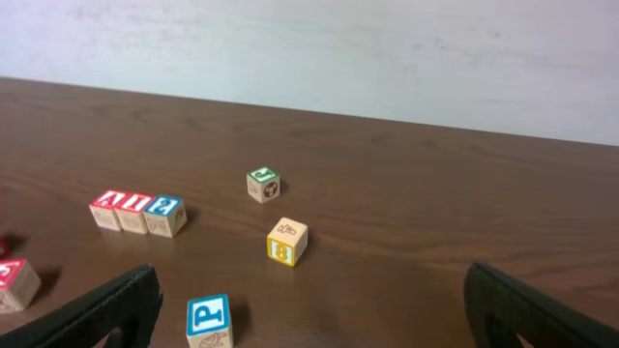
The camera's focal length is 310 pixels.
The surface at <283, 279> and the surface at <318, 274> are 0.034 meters apart.
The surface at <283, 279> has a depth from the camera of 0.295 meters.
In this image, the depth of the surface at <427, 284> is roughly 0.296 meters.
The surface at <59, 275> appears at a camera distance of 0.289 meters.
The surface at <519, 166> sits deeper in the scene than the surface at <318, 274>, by 0.179 meters.
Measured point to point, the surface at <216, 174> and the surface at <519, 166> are 0.456 meters apart.
